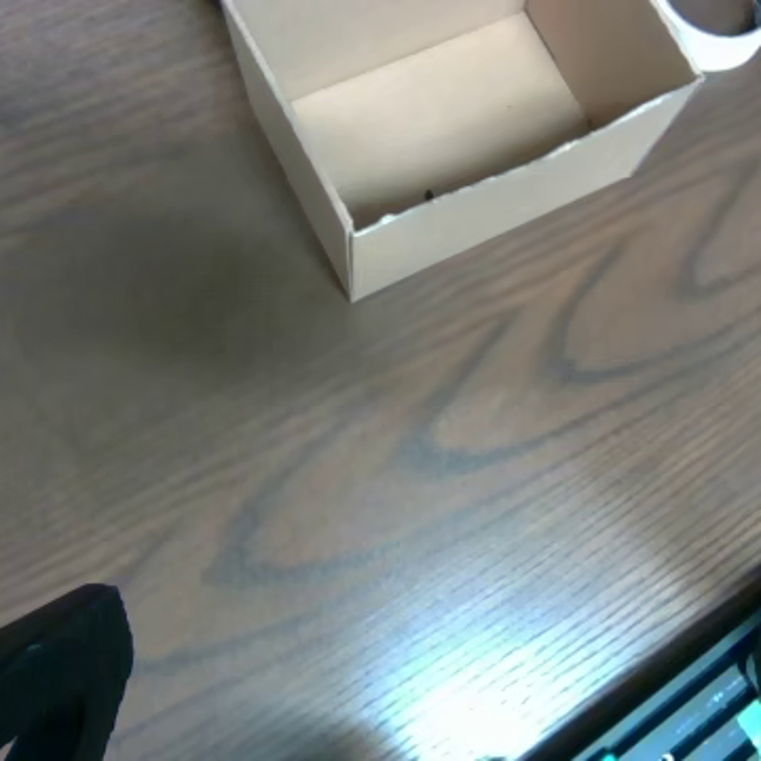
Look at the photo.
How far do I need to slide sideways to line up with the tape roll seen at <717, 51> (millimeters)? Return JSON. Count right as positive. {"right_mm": 174}
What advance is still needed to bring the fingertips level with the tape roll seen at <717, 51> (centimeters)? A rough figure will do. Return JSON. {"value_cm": 41}
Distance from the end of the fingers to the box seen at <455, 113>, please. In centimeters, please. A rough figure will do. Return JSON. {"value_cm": 38}
